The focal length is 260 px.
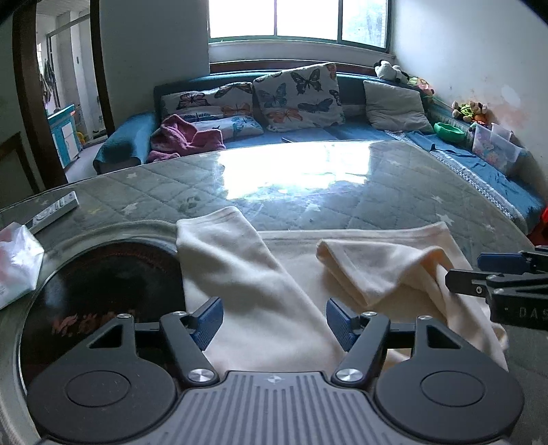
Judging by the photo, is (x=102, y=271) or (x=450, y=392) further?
(x=102, y=271)

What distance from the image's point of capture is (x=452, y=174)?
0.405 meters

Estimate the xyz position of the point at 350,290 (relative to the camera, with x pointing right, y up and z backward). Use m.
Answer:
(0.062, -0.042, -0.205)

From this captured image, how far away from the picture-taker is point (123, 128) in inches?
42.60

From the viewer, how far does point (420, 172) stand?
39.6 centimetres

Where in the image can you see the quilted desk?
[394,191]

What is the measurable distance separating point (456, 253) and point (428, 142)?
162.0 centimetres

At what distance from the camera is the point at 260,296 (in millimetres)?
200

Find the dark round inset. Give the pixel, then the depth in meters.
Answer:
(102, 284), 0.215 meters

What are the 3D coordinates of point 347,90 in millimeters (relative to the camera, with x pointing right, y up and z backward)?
(547, 1152, -1651)

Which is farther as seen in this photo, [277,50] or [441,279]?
[277,50]

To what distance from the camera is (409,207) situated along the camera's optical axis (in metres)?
0.311

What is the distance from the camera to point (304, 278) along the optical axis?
21.9 cm

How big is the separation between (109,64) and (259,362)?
2014 mm

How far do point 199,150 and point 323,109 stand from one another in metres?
0.947

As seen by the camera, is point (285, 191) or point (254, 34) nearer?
point (285, 191)

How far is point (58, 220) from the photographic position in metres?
0.295

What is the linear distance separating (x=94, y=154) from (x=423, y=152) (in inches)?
126.11

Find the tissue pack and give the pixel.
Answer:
[17,260]

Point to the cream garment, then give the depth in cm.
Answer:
(274, 291), 20.4 cm

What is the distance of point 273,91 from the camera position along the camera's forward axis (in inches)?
58.04
